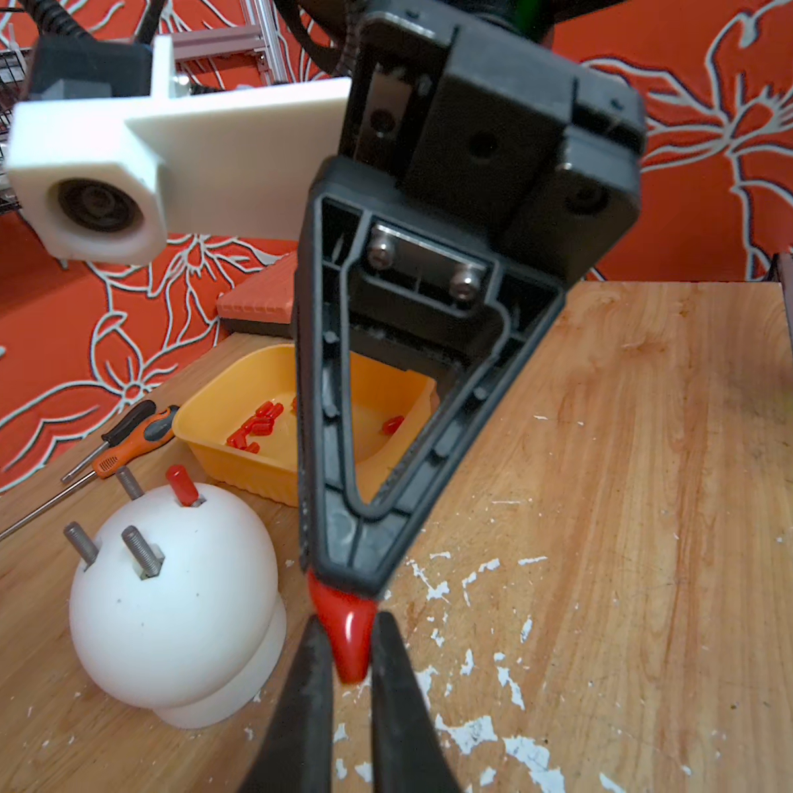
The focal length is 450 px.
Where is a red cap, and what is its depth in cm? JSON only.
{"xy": [348, 612], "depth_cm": 8.9}
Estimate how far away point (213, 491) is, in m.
0.278
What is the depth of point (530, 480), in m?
0.358
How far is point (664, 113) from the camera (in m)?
0.551
